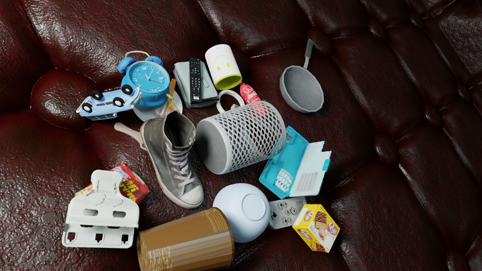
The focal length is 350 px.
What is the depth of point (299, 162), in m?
0.96
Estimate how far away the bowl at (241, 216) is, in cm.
84.7
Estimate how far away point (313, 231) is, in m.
0.91
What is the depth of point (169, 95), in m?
0.88
